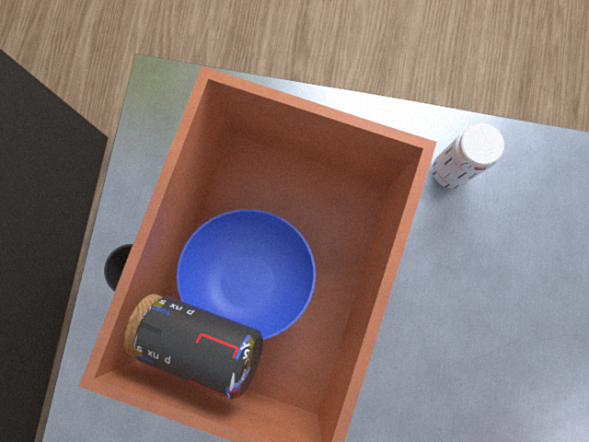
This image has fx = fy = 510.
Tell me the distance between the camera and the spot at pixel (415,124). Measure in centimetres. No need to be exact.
84
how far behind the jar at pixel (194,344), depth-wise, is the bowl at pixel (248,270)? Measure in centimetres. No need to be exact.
17
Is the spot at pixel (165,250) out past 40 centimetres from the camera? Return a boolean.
true
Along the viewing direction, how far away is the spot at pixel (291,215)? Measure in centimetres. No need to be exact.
81
